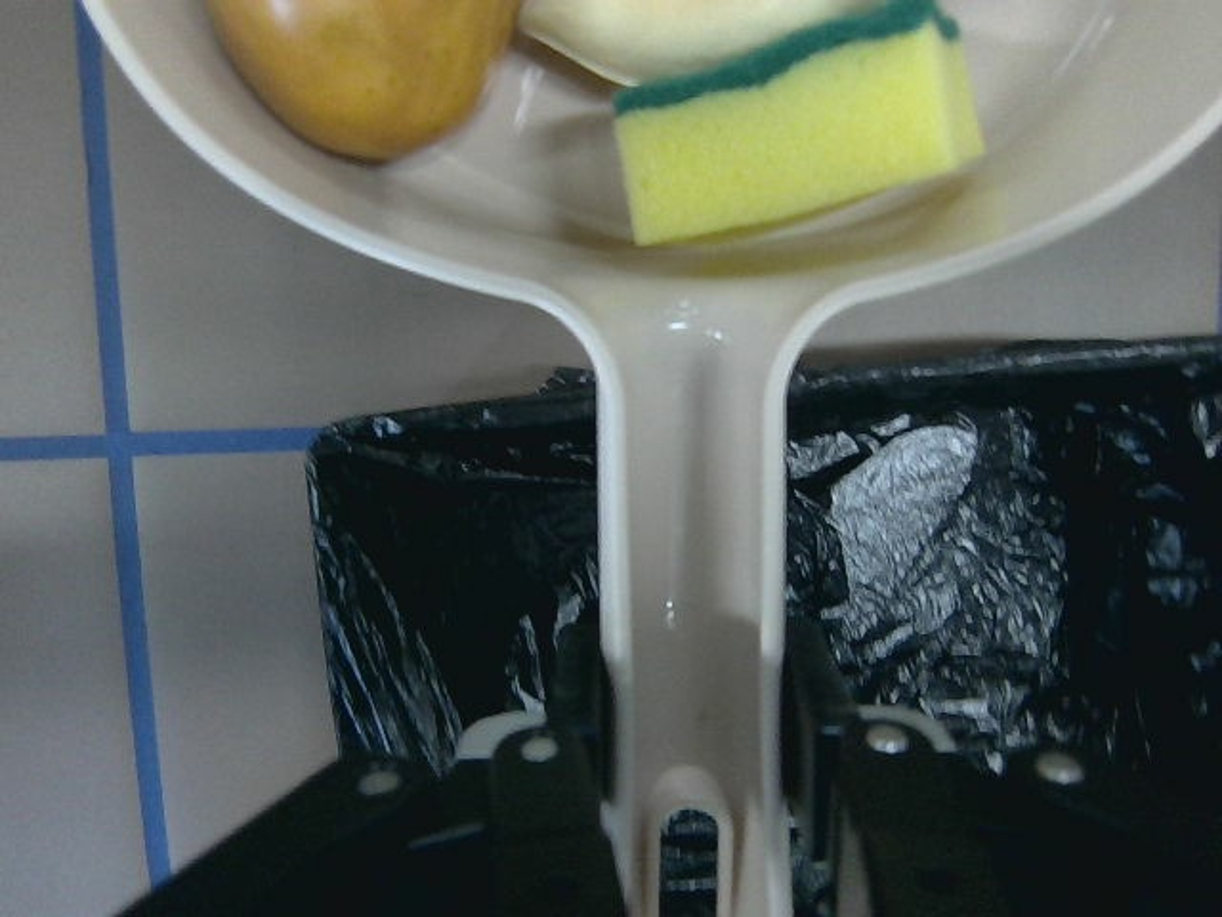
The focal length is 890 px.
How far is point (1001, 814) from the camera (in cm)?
10.1
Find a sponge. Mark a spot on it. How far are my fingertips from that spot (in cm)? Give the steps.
Where the fingertips would meet: at (691, 673), depth ≈ 15.9 cm
Sponge: at (854, 106), depth ≈ 15.2 cm
Forward = object depth − fingertip depth = 15.2 − 15.9 = -0.7 cm
Right of the fingertips ≈ 2.7 cm
Down from the fingertips ≈ -9.8 cm
Distance = √(forward² + right² + down²) = √((-0.7)² + 2.7² + (-9.8)²) = 10.2 cm
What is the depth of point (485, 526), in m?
0.324
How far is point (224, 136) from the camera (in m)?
0.148
